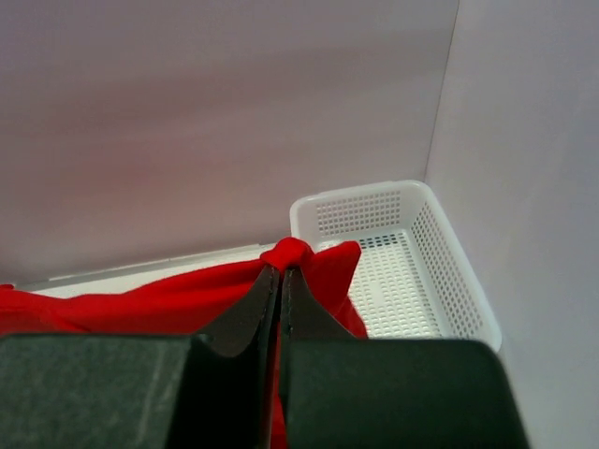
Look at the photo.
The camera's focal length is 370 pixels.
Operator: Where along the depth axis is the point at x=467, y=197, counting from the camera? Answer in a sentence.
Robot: It's roughly 54.0 centimetres from the lens.
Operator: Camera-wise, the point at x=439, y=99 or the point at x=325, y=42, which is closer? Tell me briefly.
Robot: the point at x=325, y=42
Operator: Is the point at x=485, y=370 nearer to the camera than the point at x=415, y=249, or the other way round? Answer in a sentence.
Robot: It looks like the point at x=485, y=370 is nearer.
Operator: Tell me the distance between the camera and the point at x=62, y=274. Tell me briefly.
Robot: 78.7 centimetres.
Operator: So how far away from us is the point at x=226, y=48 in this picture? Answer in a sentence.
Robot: I'd estimate 47.4 centimetres.
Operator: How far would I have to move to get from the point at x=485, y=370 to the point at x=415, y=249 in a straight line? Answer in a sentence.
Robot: They're about 71.2 centimetres apart.
